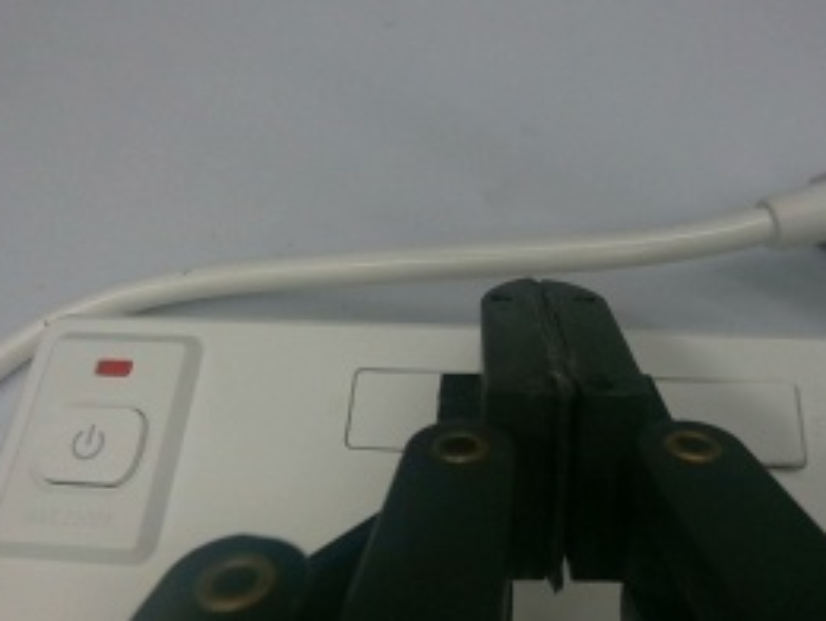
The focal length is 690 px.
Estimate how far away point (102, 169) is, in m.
0.18
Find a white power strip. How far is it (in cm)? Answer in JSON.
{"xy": [232, 422], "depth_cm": 11.7}
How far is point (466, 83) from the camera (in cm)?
17.8
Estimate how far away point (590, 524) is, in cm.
7.7
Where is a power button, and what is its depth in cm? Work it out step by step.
Pixel: (93, 438)
Edges: (91, 407), (91, 486)
Size in pixels = 486 − 407 = 79 px
Physical size ≈ 1.3 cm
Depth = focal length × physical size ÷ size in pixels = 690 × 1.3 ÷ 79 = 11.4 cm
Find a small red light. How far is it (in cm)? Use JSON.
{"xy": [112, 369], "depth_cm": 12.2}
